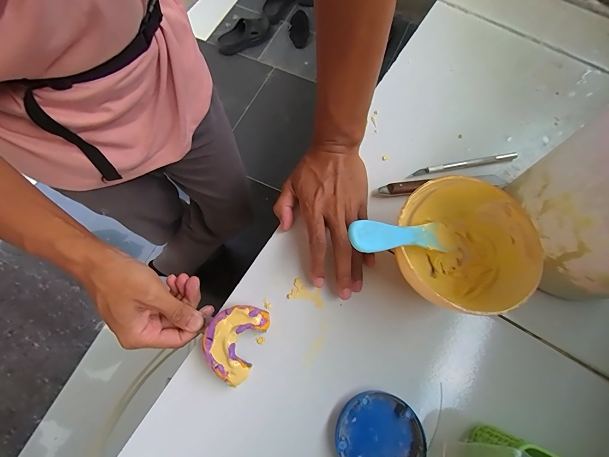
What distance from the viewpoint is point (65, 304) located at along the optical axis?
3.597 feet

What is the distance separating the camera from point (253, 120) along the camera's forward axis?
151.1cm

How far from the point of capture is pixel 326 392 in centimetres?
29.6

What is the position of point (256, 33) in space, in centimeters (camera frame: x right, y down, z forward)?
(-24.0, -97.2, 154.5)

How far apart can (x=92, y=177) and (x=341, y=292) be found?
39.8cm

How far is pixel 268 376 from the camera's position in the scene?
30.1 cm

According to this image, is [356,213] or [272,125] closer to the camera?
[356,213]

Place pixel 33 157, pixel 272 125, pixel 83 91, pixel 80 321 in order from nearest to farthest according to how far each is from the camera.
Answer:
1. pixel 83 91
2. pixel 33 157
3. pixel 80 321
4. pixel 272 125

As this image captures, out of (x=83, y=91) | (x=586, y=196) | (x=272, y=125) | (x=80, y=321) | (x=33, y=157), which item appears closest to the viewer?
(x=586, y=196)

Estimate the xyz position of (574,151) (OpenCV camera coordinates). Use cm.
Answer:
(21.5, -6.1, 24.7)

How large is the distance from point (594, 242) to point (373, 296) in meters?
0.185

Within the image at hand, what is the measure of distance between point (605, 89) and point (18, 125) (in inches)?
29.63

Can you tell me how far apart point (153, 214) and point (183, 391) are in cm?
46.8

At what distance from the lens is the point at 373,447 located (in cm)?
28.1

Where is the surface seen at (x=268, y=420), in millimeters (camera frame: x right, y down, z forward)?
(-33, 178, 286)

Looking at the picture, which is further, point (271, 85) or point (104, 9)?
point (271, 85)

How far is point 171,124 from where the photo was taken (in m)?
0.475

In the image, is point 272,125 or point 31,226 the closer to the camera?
point 31,226

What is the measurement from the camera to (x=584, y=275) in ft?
0.878

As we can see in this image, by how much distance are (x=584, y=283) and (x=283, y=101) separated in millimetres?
1388

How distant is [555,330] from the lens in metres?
0.317

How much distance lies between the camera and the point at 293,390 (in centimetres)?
29.8

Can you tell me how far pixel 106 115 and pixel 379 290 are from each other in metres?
0.397
